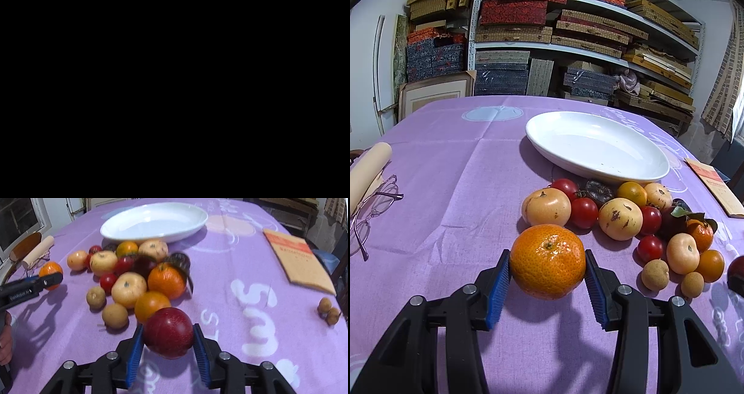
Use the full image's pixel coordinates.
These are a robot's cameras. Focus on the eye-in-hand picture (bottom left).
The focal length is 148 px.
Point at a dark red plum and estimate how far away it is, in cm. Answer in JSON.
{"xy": [168, 332], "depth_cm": 9.7}
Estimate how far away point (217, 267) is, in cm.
22.3
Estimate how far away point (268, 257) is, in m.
0.238
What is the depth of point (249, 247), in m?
0.262
